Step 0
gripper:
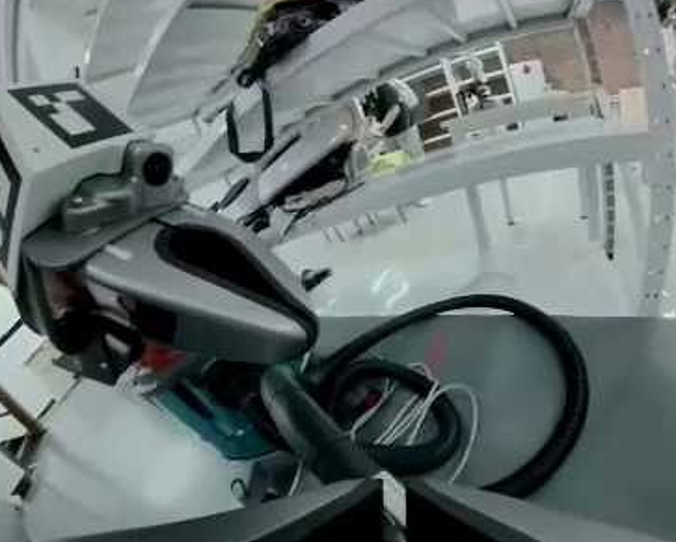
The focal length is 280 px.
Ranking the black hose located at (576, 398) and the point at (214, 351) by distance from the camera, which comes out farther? the black hose located at (576, 398)
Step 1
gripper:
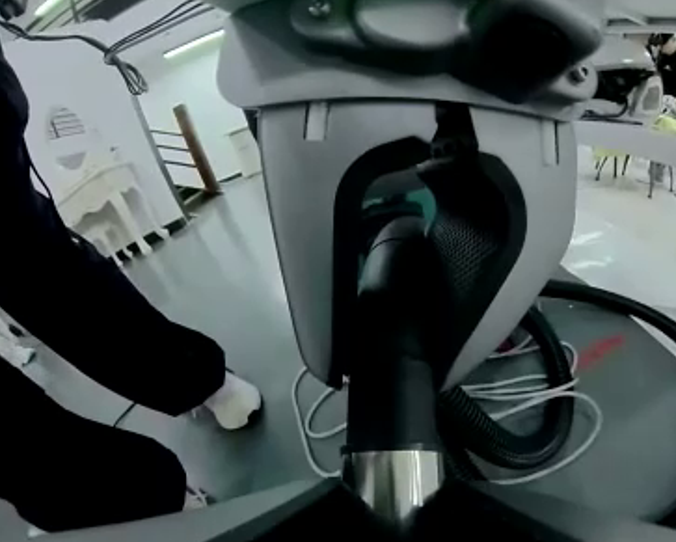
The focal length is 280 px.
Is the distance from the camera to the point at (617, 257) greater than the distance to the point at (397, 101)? yes
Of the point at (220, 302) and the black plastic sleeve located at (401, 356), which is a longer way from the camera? the point at (220, 302)
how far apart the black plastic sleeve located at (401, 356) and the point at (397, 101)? 0.088 m
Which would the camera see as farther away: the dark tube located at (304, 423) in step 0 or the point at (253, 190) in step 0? the point at (253, 190) in step 0
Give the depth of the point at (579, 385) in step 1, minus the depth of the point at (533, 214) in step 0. -1.316 m
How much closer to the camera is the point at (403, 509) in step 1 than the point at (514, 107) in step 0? 0.837 m
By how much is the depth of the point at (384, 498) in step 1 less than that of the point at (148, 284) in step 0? 0.046 m
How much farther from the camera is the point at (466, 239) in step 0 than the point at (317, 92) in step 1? 1.394 m
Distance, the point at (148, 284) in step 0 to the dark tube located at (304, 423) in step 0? 0.113 m
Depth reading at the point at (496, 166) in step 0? 0.500 m
